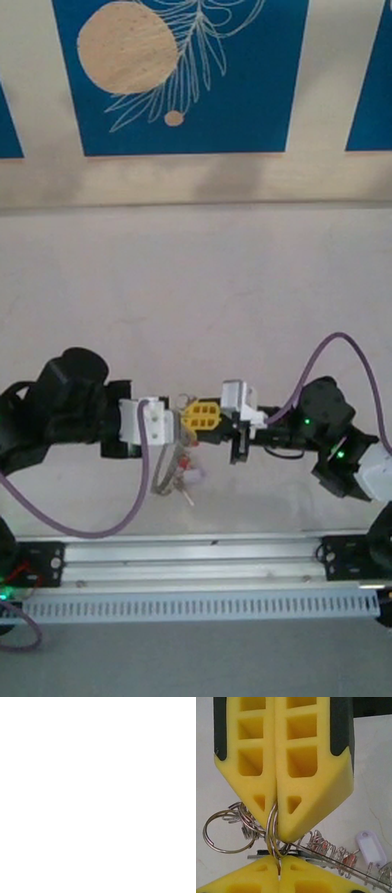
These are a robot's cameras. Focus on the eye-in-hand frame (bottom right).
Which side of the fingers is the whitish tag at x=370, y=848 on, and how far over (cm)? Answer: About 10.5 cm right.
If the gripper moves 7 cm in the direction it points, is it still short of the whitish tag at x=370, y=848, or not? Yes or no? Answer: Yes
